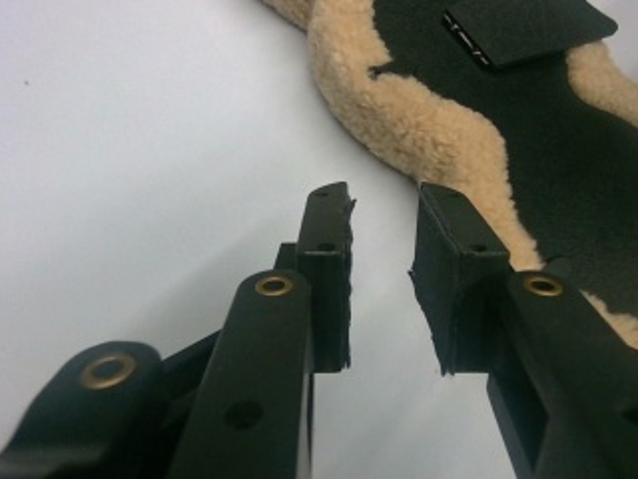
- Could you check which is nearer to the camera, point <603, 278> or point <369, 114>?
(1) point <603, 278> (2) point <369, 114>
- (1) point <603, 278>
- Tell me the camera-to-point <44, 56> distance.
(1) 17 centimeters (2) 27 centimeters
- (1) 17 centimeters
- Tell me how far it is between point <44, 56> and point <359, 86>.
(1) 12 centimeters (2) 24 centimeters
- (1) 12 centimeters
